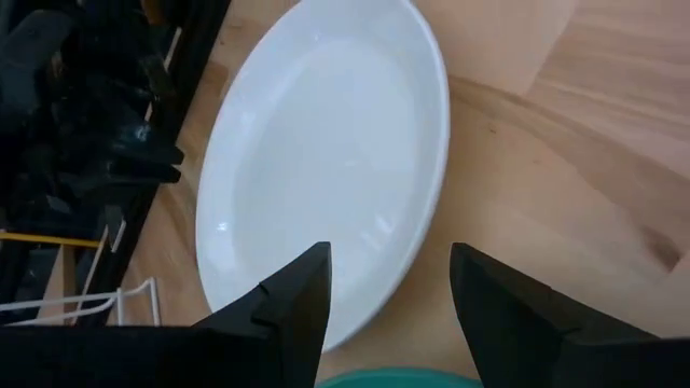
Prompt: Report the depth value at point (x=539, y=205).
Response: 13.5 centimeters

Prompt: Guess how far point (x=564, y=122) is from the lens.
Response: 13.4 centimeters

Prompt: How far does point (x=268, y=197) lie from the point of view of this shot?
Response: 25.9 centimeters

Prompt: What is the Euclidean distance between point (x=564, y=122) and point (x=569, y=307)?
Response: 9.6 centimeters

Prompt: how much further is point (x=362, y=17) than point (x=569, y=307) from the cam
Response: 14.7 centimeters

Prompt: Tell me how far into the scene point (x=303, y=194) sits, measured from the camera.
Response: 23.0 centimeters

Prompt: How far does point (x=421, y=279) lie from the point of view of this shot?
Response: 16.3 centimeters

